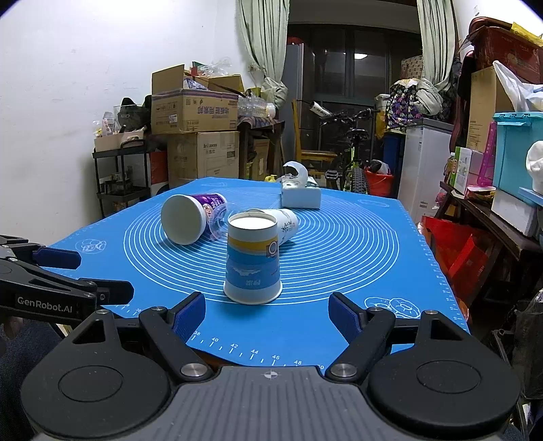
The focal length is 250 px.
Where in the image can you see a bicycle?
(353, 163)

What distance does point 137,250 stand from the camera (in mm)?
369

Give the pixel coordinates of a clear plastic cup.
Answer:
(217, 224)

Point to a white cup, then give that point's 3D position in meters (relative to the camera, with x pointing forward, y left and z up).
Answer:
(287, 224), at (0.379, -0.022, 0.020)

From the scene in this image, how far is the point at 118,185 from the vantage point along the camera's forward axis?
1.225 m

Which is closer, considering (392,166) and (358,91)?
(392,166)

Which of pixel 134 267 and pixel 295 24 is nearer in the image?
pixel 134 267

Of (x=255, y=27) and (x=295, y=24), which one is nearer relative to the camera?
(x=255, y=27)

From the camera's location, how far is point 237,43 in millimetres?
1934

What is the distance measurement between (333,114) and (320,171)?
963mm

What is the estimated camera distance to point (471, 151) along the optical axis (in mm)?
808

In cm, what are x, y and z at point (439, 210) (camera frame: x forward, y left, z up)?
(118.6, -93.0, 14.9)

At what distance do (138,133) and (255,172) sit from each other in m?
0.971

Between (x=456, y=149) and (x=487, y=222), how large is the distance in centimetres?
58.5

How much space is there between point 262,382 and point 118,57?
73.10 inches

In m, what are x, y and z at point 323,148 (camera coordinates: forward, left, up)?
(3.240, -0.685, 1.201)

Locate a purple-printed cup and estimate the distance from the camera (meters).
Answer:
(190, 219), 0.376 meters

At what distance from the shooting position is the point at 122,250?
36.3 cm

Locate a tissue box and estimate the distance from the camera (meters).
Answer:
(300, 197), 0.576 meters

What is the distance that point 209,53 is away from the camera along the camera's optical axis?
5.786 feet

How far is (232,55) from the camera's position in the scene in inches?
76.27

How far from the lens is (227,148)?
143.2cm
